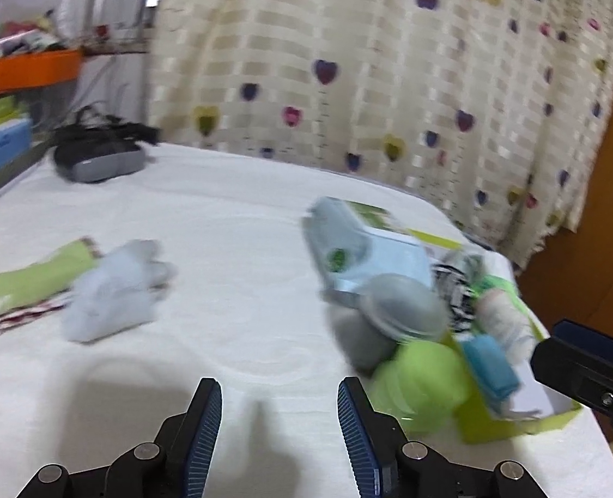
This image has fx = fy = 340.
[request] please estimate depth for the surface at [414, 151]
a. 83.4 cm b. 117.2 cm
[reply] a.
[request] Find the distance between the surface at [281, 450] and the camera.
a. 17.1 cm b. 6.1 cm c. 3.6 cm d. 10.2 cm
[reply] a.
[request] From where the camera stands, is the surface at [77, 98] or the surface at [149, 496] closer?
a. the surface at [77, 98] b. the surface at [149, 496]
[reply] b.
